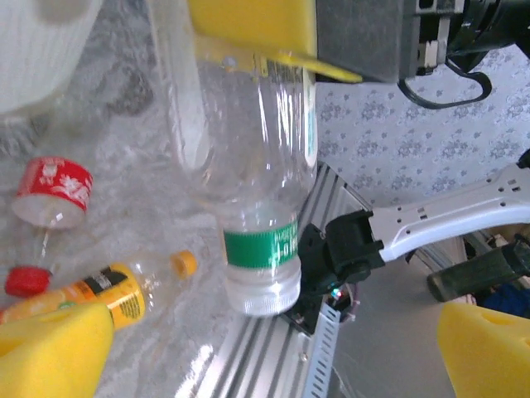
How far ahead of the fingertips is the red-labelled bottle, measured along the gripper's pointing direction?
=> 205 mm
